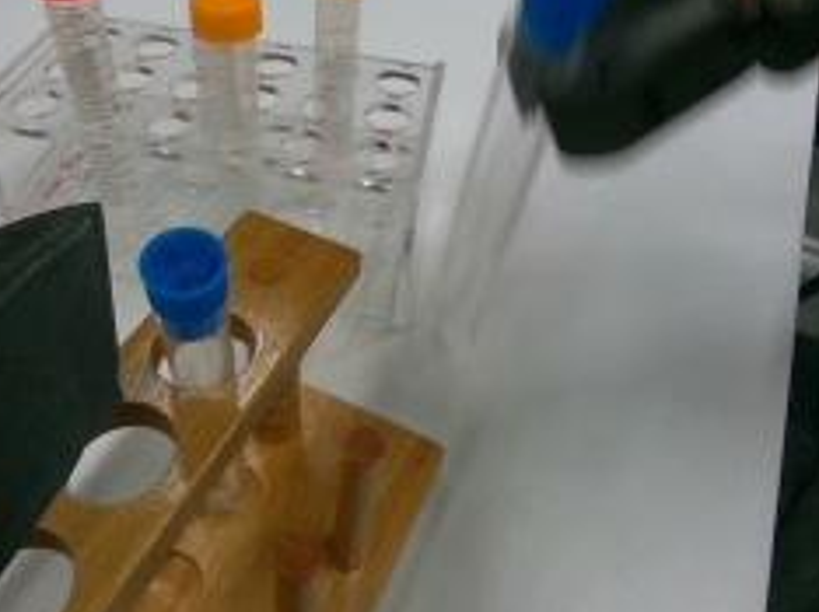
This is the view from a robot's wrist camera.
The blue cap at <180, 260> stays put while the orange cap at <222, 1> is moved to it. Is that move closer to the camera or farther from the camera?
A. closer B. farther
A
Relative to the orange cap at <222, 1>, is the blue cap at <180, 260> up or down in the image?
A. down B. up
A
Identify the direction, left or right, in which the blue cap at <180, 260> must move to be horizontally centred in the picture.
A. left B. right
B
